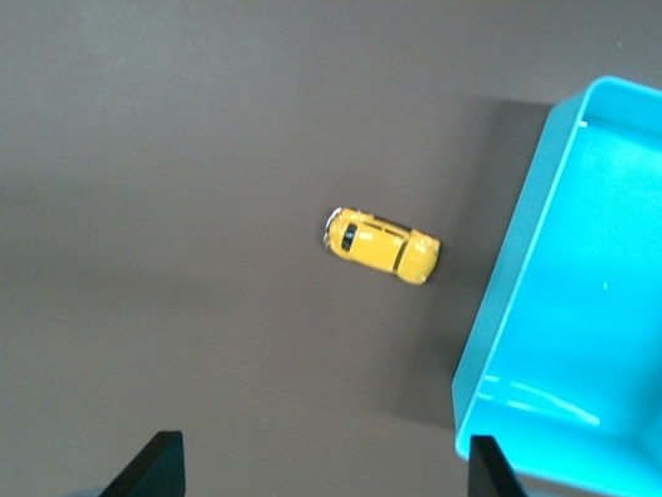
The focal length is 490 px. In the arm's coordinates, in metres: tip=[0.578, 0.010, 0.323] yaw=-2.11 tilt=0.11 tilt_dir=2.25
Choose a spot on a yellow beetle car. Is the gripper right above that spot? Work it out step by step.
Yellow beetle car: pixel (380, 244)
Going straight down, the gripper lands at: (360, 262)
Error right in the picture ≈ 0.018 m
Error up in the picture ≈ 0.018 m
Picture right, in the arm's axes = (cos(yaw), sin(yaw)) = (cos(-2.11), sin(-2.11)) = (-0.513, -0.858)
Picture up, in the arm's axes = (-sin(yaw), cos(yaw)) = (0.858, -0.513)
Move = error right × picture right + error up × picture up = 0.018 × (-0.513, -0.858) + 0.018 × (0.858, -0.513) = (0.006, -0.025) m
Target = tip + move = (0.578, 0.010) + (0.006, -0.025) = (0.584, -0.015) m
Distance to move = √(0.006² + (-0.025)²) = 0.026 m
Lined up (within 0.02 m)? 0.026 ≥ 0.02, so no
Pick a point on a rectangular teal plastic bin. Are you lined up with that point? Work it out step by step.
Rectangular teal plastic bin: pixel (609, 368)
Going straight down, the gripper lands at: (360, 262)
Error right in the picture ≈ 0.255 m
Error up in the picture ≈ -0.117 m
Picture right, in the arm's axes = (cos(yaw), sin(yaw)) = (cos(-2.11), sin(-2.11)) = (-0.513, -0.858)
Picture up, in the arm's axes = (-sin(yaw), cos(yaw)) = (0.858, -0.513)
Move = error right × picture right + error up × picture up = 0.255 × (-0.513, -0.858) + (-0.117) × (0.858, -0.513) = (-0.231, -0.159) m
Target = tip + move = (0.578, 0.010) + (-0.231, -0.159) = (0.347, -0.149) m
Distance to move = √((-0.231)² + (-0.159)²) = 0.280 m
Lined up (within 0.02 m)? 0.280 ≥ 0.02, so no
